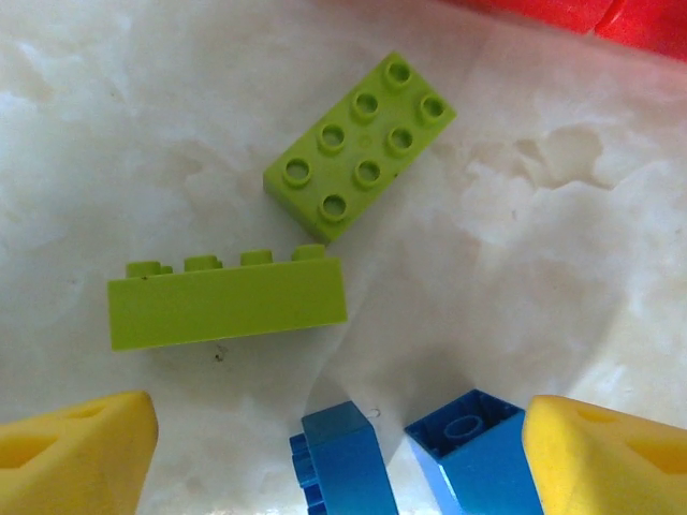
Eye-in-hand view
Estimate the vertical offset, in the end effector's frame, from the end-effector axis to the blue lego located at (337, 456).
Down: 3 cm

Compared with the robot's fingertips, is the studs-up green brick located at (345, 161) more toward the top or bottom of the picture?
Top

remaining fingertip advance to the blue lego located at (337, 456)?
1 cm

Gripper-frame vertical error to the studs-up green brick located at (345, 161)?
Up: 4 cm

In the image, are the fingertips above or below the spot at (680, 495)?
Above

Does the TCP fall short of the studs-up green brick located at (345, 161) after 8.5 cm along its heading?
No

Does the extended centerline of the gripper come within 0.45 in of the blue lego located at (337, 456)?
No

